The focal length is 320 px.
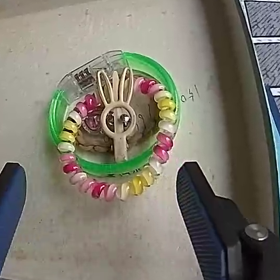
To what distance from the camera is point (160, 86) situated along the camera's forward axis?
0.17 m

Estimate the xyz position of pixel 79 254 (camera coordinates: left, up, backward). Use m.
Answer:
(0.031, -0.064, -0.168)

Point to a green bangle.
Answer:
[140, 64]

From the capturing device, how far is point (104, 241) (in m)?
0.17

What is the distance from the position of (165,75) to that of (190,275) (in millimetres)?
109

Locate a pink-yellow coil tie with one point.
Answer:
(109, 187)

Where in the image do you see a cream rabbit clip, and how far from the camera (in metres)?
[118, 108], 0.177 metres

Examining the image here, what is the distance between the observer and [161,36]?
0.21 m

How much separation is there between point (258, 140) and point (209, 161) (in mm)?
31

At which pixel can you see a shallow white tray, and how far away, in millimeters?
[14,24], 245 millimeters

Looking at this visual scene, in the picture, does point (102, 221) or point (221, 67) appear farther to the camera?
point (221, 67)

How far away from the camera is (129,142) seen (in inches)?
6.73

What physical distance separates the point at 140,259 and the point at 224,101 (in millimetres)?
100

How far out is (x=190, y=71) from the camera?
197 mm

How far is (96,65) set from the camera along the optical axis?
0.622 feet

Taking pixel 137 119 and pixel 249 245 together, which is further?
pixel 137 119

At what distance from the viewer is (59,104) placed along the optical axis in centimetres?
18.7

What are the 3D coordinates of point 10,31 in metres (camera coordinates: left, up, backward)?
(0.106, 0.088, -0.242)

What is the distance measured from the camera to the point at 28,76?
0.22 meters

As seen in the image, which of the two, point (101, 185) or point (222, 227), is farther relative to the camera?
point (101, 185)

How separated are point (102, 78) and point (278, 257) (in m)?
0.14
